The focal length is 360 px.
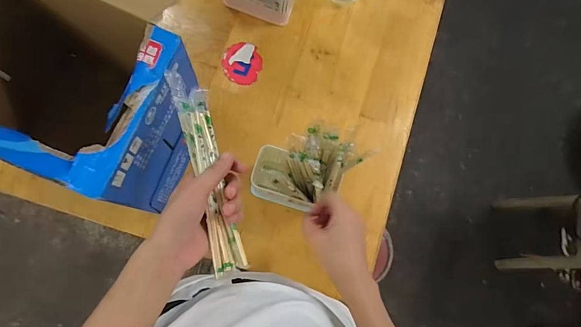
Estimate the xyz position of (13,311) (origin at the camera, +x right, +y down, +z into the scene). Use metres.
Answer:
(-1.000, 0.535, 1.249)

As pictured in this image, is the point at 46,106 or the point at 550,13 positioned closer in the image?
the point at 46,106

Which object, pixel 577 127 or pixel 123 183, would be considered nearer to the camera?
pixel 123 183

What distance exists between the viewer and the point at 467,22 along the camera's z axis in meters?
1.687

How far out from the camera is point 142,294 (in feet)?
1.174

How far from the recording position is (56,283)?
1.326 metres

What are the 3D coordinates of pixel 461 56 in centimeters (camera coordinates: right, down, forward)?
(78.0, -48.1, 166.6)

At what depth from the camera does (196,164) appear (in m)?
0.418

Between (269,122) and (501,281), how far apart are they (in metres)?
1.221

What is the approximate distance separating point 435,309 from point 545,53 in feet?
3.882

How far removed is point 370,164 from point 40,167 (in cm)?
55.7

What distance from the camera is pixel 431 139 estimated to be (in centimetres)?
147.7

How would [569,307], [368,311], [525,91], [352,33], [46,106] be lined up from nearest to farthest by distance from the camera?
[368,311]
[46,106]
[352,33]
[569,307]
[525,91]

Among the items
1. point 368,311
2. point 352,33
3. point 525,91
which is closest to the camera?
point 368,311

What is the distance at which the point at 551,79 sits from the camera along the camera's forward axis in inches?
61.55

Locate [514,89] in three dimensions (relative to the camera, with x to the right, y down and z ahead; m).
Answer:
(0.963, -0.313, 1.566)

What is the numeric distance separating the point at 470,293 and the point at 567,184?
0.630m

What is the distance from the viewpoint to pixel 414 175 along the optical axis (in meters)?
1.478

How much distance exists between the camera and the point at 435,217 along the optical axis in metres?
1.453

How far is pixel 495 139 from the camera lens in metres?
1.537

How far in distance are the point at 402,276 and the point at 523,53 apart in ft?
3.614

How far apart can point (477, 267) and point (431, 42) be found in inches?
41.19

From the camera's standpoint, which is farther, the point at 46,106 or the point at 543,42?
the point at 543,42
